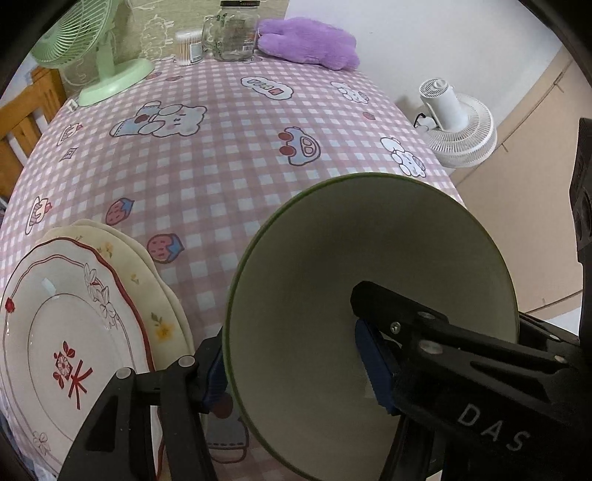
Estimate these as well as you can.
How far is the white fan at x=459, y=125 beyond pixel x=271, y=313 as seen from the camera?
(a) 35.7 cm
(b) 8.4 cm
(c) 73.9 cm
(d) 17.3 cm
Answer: (a)
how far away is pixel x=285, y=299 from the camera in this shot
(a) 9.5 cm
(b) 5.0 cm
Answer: (a)
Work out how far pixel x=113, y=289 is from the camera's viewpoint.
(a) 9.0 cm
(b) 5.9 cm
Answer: (a)
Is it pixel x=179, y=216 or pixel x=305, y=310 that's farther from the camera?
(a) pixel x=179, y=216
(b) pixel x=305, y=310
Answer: (a)
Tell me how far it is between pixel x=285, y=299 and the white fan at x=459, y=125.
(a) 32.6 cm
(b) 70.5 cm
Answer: (b)
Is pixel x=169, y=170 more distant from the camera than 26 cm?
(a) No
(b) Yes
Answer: (a)
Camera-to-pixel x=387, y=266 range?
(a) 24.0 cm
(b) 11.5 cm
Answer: (b)
